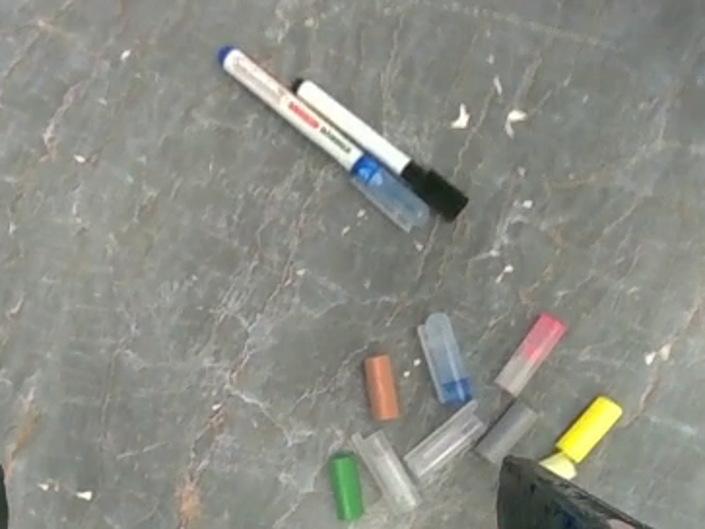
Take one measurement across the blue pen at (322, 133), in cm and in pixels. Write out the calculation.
Real span ≈ 13.4 cm
Edge pixels: (227, 47), (423, 225)
Span in pixels = sqrt((423 - 227)^2 + (225 - 47)^2) = 265 px
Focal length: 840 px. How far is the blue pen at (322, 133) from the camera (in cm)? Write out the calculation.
Depth = focal length * real span / span in pixels = 840 * 13.4 / 265 = 42.5 cm
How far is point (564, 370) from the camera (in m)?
0.387
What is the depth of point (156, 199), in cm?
43.7
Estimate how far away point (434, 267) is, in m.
0.403
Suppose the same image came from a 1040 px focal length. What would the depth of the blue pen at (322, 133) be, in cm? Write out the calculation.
Depth = focal length * real span / span in pixels = 1040 * 13.4 / 265 = 52.6 cm
